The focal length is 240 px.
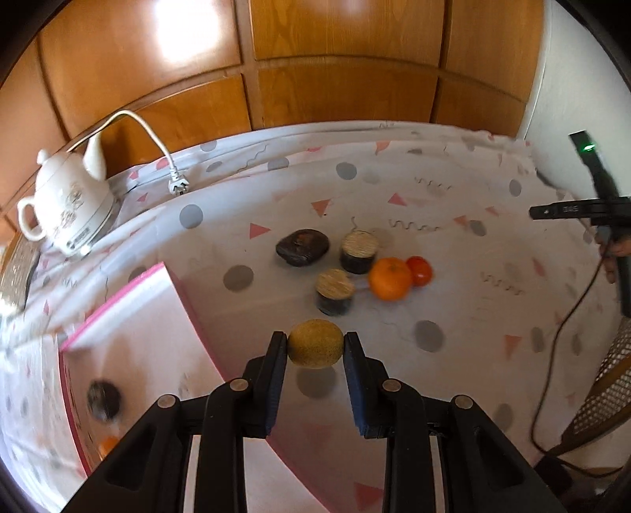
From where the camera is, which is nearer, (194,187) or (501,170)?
(194,187)

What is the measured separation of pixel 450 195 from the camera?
31.3 cm

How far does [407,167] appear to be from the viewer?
0.339m

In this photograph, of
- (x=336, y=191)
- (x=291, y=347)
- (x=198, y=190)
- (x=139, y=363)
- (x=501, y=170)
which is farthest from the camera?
(x=501, y=170)

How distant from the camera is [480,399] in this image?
0.498 feet

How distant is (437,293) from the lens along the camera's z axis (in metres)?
0.218

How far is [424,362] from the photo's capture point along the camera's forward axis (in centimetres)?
17.8

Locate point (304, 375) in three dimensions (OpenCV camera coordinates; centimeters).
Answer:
(-0.7, 7.7, 17.7)

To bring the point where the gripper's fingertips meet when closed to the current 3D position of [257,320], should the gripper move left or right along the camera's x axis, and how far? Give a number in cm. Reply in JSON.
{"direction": "left", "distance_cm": 4.8}

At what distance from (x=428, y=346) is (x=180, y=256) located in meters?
0.271

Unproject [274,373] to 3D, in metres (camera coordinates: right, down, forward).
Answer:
(-0.015, 0.037, 0.084)

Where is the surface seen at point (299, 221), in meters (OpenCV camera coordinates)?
(-0.016, -0.061, 0.276)

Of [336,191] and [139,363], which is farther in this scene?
[336,191]

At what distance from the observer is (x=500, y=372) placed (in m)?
0.163

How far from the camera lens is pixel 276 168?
30.6 centimetres

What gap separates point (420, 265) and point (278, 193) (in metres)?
0.199

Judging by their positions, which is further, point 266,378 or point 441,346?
point 441,346

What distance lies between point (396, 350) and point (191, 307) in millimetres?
187

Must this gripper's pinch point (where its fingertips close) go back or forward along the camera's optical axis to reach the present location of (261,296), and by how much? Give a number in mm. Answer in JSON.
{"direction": "forward", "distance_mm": 88}

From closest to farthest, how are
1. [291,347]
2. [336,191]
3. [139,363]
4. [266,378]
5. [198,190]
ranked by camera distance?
[266,378], [291,347], [139,363], [198,190], [336,191]

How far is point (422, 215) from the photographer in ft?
0.937

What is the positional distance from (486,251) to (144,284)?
15.51 inches

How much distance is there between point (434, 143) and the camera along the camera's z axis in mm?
344

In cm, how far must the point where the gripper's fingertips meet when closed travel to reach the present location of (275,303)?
9.0

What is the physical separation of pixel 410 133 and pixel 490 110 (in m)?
0.302

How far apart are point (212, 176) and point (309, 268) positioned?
239mm

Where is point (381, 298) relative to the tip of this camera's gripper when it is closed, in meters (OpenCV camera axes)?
(0.059, -0.015, 0.074)
